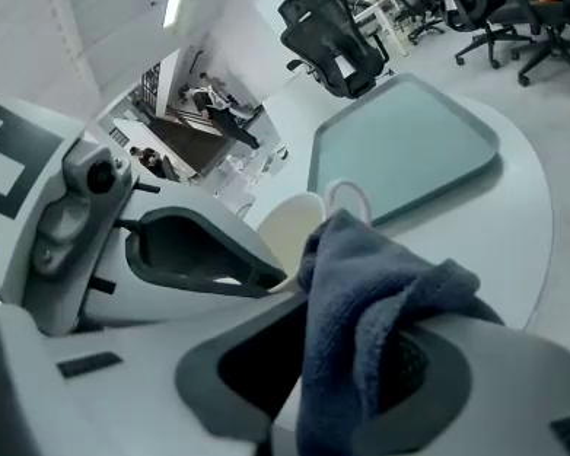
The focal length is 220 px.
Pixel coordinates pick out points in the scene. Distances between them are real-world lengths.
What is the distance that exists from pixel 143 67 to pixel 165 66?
1.102 metres

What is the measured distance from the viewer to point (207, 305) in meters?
0.107

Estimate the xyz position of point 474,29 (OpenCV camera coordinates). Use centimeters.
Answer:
(121.9, -127.6, 73.5)

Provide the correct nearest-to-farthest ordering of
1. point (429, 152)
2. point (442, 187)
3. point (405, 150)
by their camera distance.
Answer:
point (442, 187), point (429, 152), point (405, 150)

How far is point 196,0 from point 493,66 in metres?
4.228

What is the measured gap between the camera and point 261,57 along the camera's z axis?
3517mm

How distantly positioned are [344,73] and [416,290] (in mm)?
1637

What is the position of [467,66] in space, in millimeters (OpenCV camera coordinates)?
(1361, -1194, 1018)

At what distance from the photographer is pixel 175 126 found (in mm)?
4888

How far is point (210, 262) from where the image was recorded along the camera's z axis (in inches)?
5.97

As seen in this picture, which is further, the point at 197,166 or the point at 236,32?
the point at 197,166

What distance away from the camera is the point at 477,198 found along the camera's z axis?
0.464 feet

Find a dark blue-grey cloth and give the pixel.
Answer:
[354,300]

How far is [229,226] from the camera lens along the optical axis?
136 mm

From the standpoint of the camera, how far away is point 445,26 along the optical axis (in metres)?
1.523

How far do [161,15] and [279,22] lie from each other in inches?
82.61

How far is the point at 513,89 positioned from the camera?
659 mm

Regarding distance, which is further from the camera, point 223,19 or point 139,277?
point 223,19
